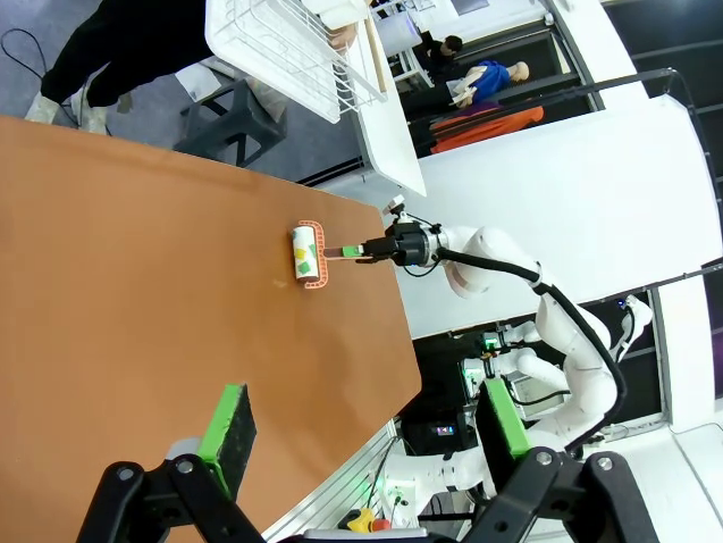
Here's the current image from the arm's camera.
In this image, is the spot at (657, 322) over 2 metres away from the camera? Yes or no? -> yes
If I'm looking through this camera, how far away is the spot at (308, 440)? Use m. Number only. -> 0.66
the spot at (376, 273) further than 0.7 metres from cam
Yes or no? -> yes
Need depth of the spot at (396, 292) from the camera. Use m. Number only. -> 1.21
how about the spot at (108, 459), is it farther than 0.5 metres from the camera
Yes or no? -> no
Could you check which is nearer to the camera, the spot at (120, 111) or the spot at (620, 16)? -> spot at (120, 111)
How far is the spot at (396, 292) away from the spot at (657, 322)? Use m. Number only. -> 2.99
